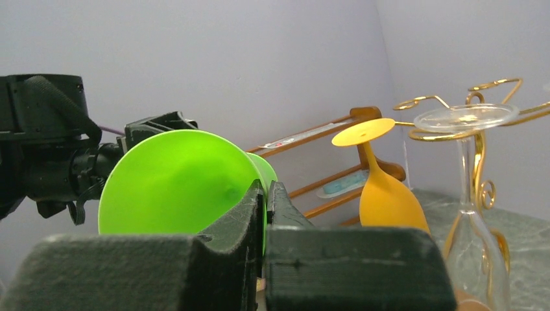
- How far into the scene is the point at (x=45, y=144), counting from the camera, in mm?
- The camera is 262 mm from the point at (x=45, y=144).
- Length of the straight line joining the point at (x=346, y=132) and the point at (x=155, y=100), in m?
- About 0.426 m, straight-line.
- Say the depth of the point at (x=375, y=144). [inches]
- It's about 32.6 in away.
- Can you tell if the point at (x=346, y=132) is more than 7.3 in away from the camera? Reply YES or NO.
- YES
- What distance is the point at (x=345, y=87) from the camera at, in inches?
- Roughly 30.4 in.
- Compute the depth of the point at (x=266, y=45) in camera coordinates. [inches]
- 26.6 in.
